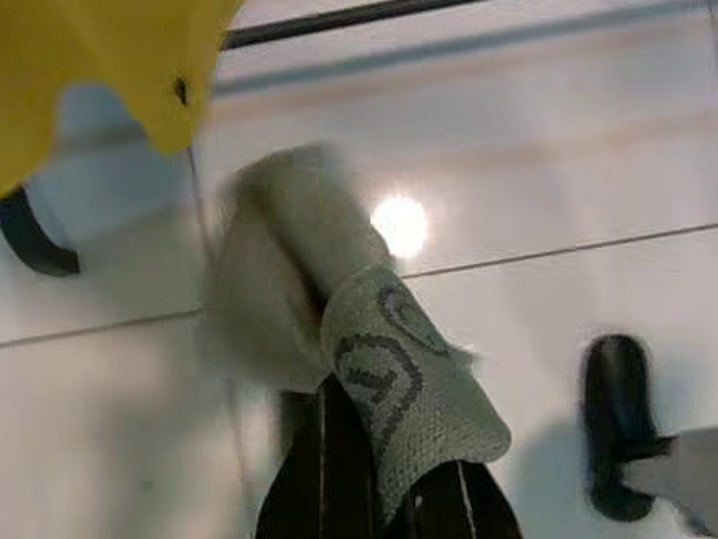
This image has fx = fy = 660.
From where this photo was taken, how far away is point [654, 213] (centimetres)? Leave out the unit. 69.5
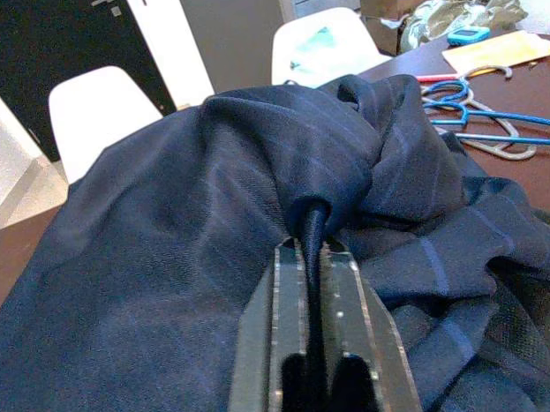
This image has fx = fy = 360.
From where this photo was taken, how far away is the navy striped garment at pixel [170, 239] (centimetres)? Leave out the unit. 11.6
